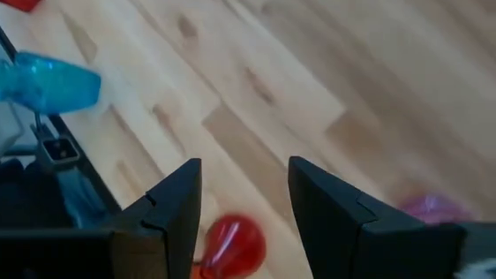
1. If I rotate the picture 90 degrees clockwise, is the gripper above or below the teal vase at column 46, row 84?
Below.
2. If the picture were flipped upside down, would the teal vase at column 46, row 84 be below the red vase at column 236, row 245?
Yes.
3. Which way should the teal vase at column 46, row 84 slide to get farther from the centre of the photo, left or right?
Left.
